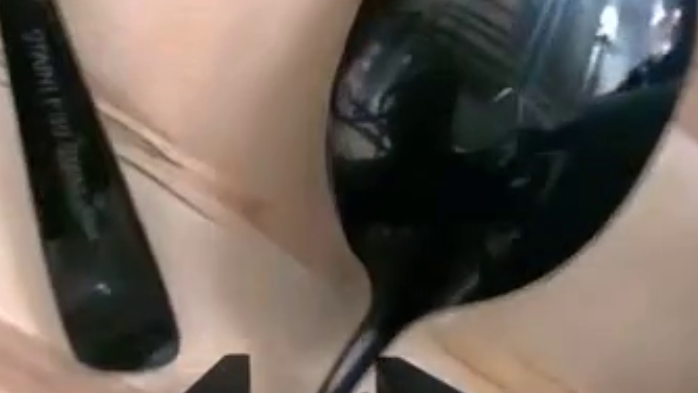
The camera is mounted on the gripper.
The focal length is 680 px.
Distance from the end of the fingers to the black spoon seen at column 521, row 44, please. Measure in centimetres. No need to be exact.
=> 6
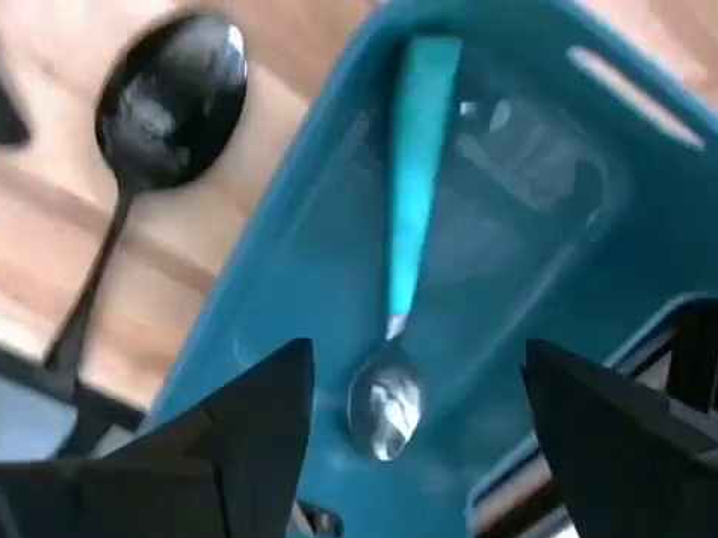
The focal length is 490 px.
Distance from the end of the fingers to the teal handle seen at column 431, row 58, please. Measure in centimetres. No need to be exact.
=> 10
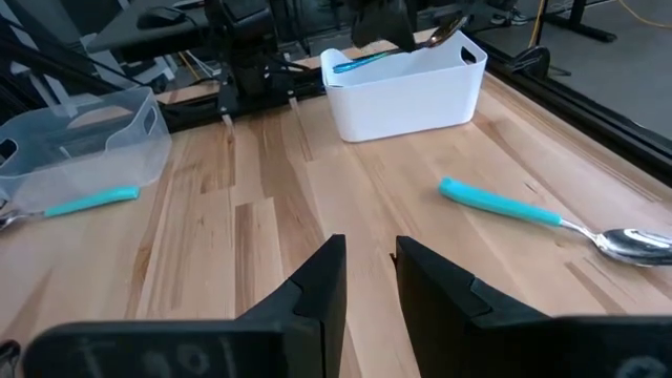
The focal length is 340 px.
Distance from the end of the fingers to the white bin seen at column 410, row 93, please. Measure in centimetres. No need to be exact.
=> 33
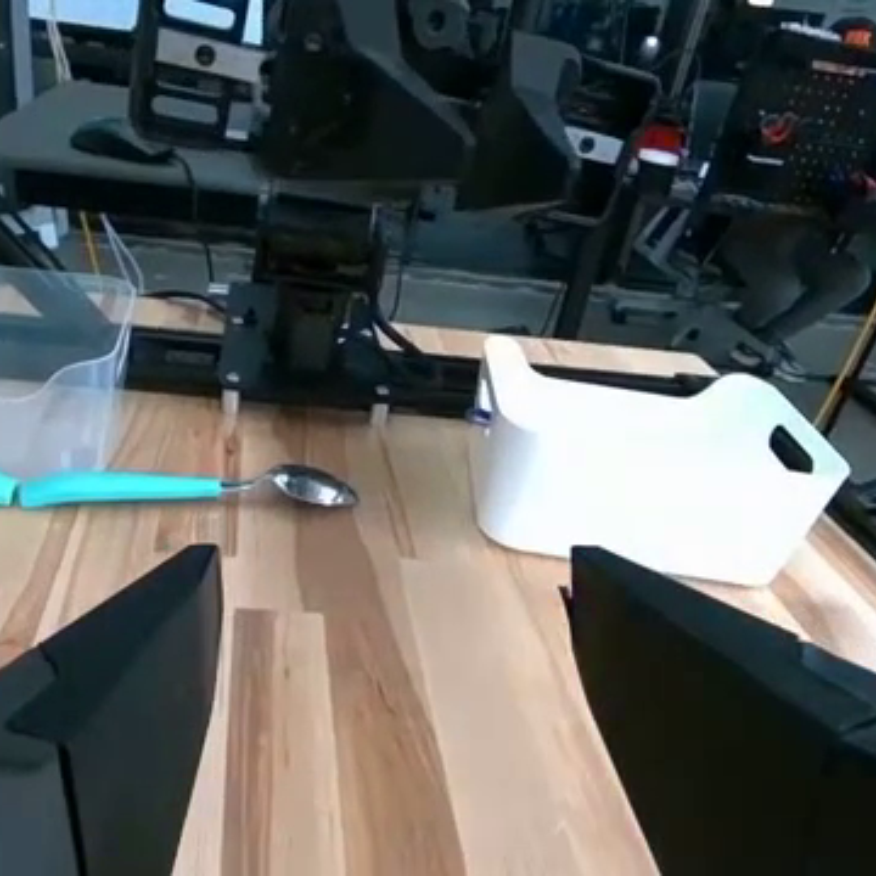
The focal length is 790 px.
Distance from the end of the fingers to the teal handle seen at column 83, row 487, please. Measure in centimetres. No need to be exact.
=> 36
